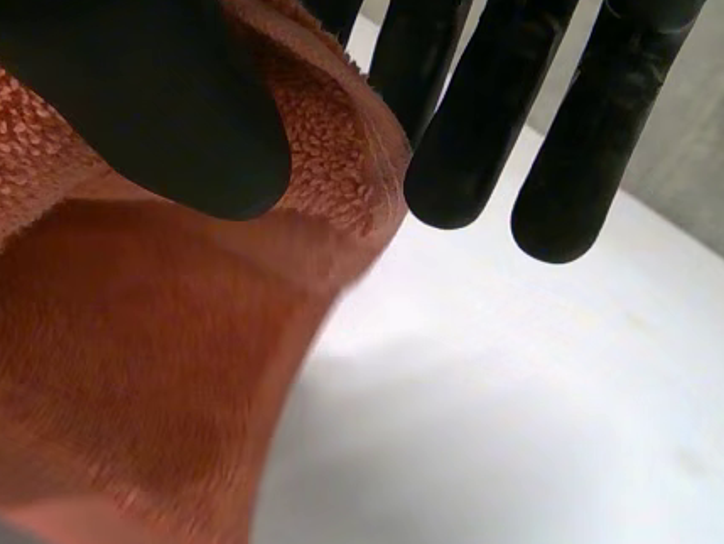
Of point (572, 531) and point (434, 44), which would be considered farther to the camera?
point (572, 531)

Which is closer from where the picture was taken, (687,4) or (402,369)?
(687,4)

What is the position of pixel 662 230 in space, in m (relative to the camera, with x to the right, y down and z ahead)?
(0.269, -0.038, 0.599)

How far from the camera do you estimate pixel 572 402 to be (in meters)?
0.305

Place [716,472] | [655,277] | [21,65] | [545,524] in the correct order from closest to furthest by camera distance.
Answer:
[21,65], [545,524], [716,472], [655,277]

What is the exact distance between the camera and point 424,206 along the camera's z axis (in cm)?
12.8

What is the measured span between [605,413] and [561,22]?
0.745 feet

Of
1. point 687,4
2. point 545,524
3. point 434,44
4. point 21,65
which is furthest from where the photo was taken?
point 545,524

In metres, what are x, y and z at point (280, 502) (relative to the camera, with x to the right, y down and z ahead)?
(-0.025, 0.070, 0.205)

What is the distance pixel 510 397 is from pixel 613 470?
50mm

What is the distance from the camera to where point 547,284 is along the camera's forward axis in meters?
0.393

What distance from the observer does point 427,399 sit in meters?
0.270

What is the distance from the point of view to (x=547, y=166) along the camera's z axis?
12.0cm

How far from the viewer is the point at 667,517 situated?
26.8cm

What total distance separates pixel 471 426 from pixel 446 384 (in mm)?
23

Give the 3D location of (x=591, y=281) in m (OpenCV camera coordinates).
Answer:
(0.145, 0.006, 0.424)

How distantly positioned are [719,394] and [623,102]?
0.312 m

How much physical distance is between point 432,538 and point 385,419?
1.90 inches

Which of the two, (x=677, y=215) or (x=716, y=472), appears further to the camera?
(x=677, y=215)

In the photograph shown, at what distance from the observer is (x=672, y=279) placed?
0.495 metres

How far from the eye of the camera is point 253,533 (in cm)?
19.5

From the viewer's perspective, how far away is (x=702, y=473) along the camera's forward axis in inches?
11.84
